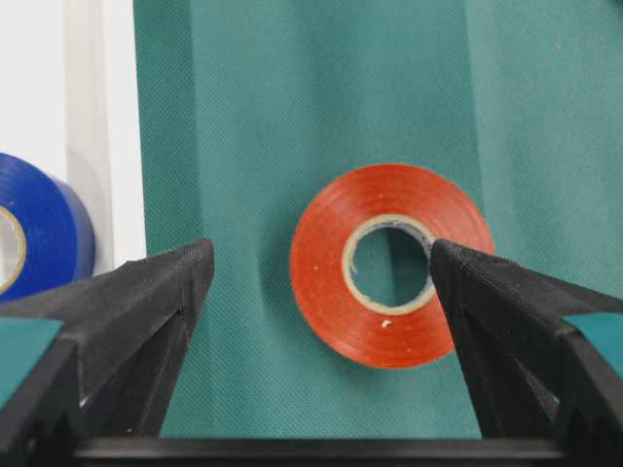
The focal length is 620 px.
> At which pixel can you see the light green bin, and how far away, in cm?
not in frame
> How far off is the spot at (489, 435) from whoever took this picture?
12.6 centimetres
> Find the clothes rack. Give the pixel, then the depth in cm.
no clothes rack visible
